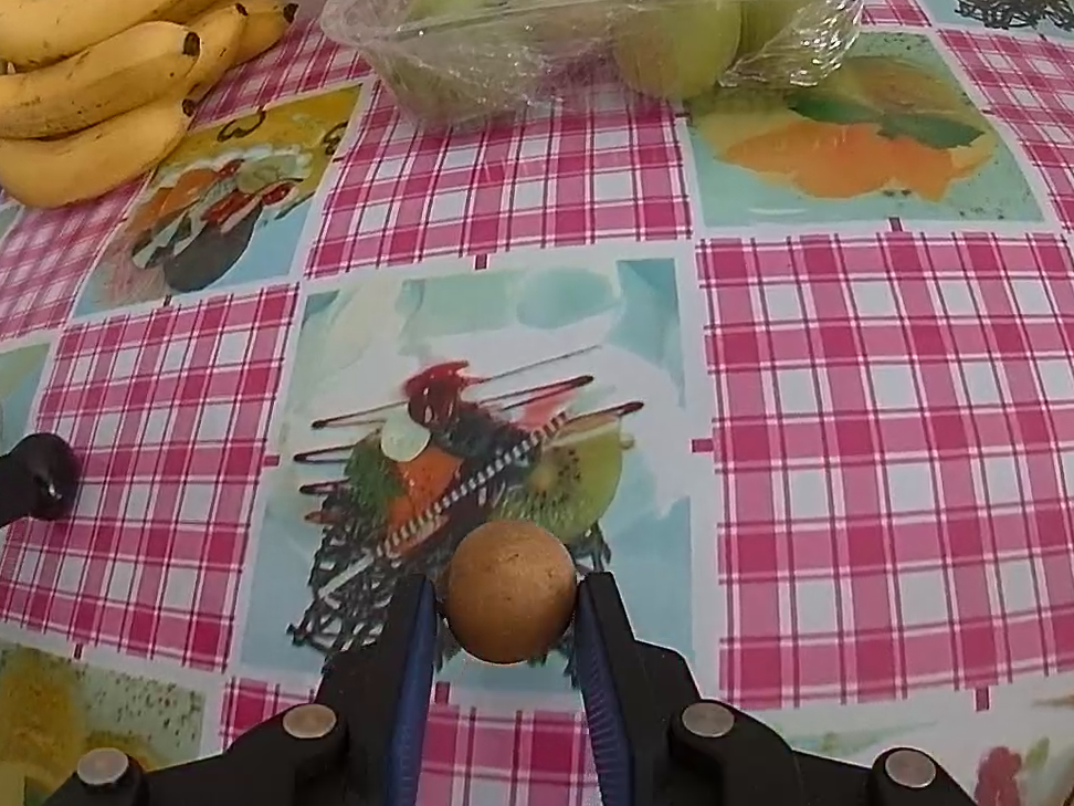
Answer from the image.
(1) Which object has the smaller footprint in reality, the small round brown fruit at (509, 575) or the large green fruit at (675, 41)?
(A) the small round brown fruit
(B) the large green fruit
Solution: A
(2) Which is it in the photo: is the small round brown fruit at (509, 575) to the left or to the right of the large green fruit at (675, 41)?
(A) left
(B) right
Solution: A
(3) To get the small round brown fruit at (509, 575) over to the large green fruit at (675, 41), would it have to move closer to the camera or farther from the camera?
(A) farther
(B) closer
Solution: A
